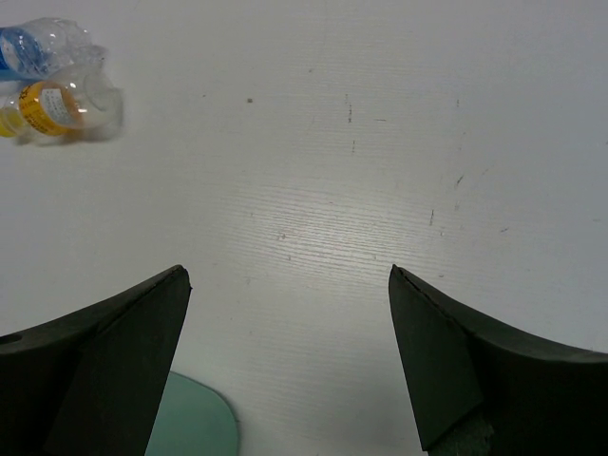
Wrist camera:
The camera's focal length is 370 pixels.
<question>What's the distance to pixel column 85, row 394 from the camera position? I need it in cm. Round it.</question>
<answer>8cm</answer>
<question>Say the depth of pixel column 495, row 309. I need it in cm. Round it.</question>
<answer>32cm</answer>
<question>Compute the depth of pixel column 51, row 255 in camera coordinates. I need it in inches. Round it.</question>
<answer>16in</answer>
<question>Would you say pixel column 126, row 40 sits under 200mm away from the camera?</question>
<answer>nope</answer>
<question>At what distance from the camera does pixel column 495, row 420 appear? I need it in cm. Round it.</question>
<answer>7cm</answer>
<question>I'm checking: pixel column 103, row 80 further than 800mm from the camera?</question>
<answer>nope</answer>
